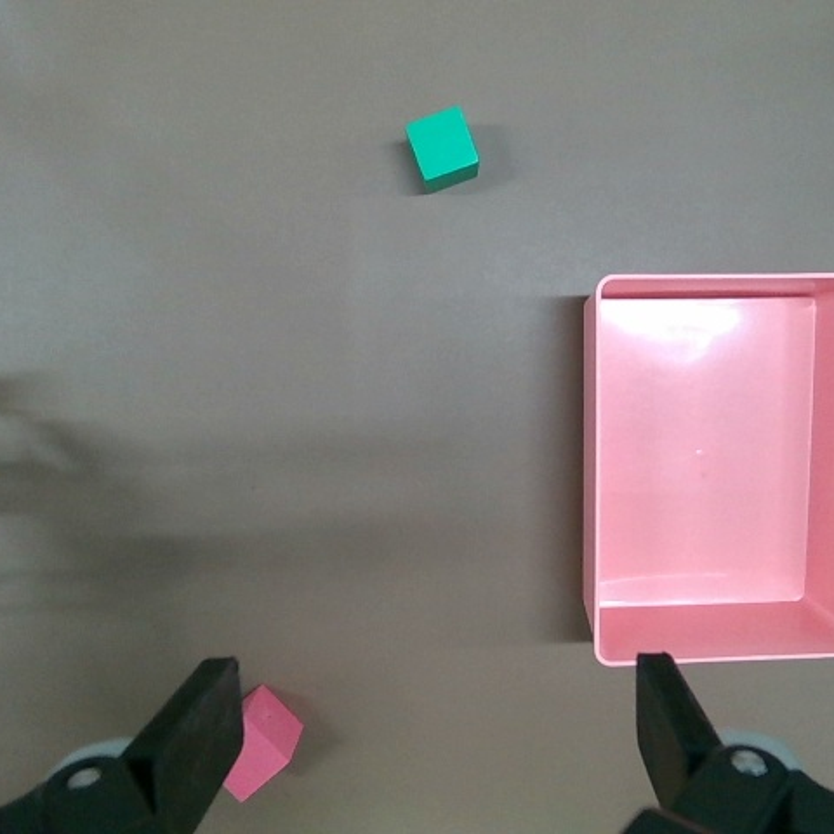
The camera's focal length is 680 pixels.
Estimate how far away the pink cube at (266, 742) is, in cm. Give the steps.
Actual size ≈ 8.2 cm
Opposite edges: (256, 789), (277, 697)
Apparent size = √((277 − 256)² + (789 − 697)²) = 94 px
Depth = focal length × actual size / apparent size = 680 × 8.2 / 94 = 59.3 cm
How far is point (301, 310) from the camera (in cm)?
61.4
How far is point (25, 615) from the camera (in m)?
0.637
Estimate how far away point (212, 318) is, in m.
0.612
